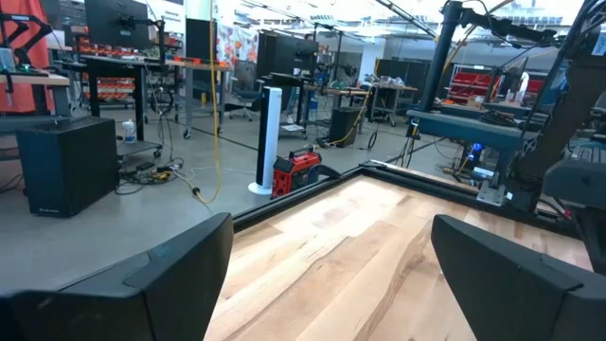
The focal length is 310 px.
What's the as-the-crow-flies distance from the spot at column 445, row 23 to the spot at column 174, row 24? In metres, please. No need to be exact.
Roughly 4.48 m.
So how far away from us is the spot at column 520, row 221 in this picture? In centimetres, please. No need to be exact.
Roughly 65 cm.
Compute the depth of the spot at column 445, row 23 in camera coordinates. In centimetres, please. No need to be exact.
Roughly 106 cm.
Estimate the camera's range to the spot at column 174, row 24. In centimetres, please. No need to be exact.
Roughly 446 cm.
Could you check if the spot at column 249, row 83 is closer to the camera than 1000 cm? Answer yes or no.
Yes.
